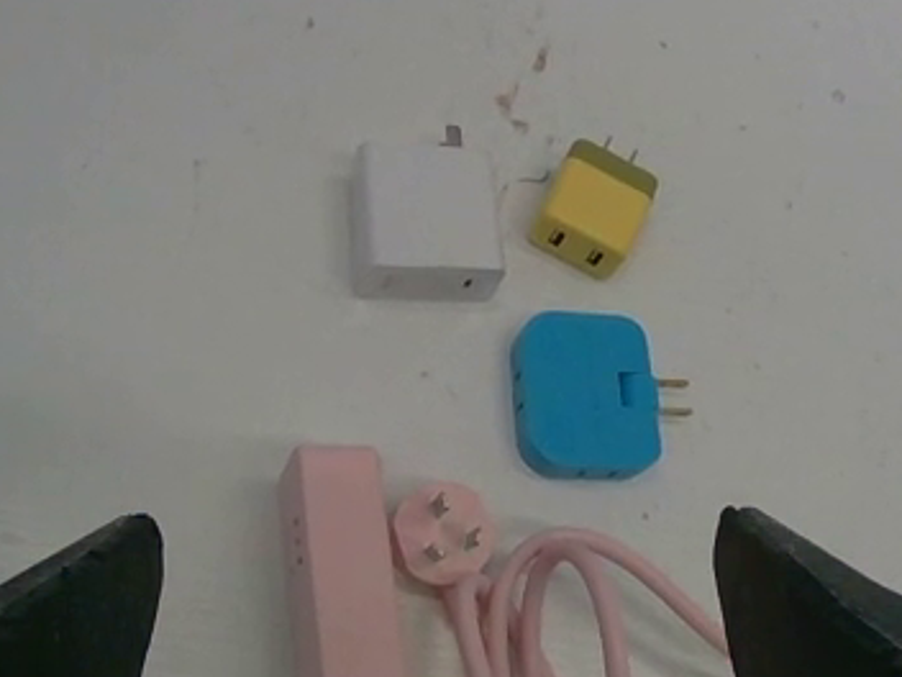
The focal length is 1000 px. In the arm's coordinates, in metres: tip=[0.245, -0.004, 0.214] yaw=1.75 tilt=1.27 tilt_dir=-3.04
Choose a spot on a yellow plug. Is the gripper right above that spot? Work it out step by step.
Yellow plug: at (600, 196)
Where the gripper would land: (319, 664)
Gap right in the image ≈ 0.103 m
Gap up in the image ≈ 0.194 m
Image right, in the arm's axes = (cos(yaw), sin(yaw)) = (cos(1.75), sin(1.75)) = (-0.178, 0.984)
Image up, in the arm's axes = (-sin(yaw), cos(yaw)) = (-0.984, -0.178)
Move = gap right · image right + gap up · image up = 0.103 · (-0.178, 0.984) + 0.194 · (-0.984, -0.178) = (-0.209, 0.067) m
Target = tip + move = (0.245, -0.004) + (-0.209, 0.067) = (0.036, 0.063) m
Length of the move = √((-0.209)² + 0.067²) = 0.219 m
Lined up (within 0.02 m)? 0.219 ≥ 0.02, so no
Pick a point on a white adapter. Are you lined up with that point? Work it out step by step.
White adapter: at (424, 198)
Where the gripper would land: (319, 664)
Gap right in the image ≈ 0.029 m
Gap up in the image ≈ 0.179 m
Image right, in the arm's axes = (cos(yaw), sin(yaw)) = (cos(1.75), sin(1.75)) = (-0.178, 0.984)
Image up, in the arm's axes = (-sin(yaw), cos(yaw)) = (-0.984, -0.178)
Move = gap right · image right + gap up · image up = 0.029 · (-0.178, 0.984) + 0.179 · (-0.984, -0.178) = (-0.181, -0.003) m
Target = tip + move = (0.245, -0.004) + (-0.181, -0.003) = (0.064, -0.007) m
Length of the move = √((-0.181)² + (-0.003)²) = 0.181 m
Lined up (within 0.02 m)? 0.181 ≥ 0.02, so no
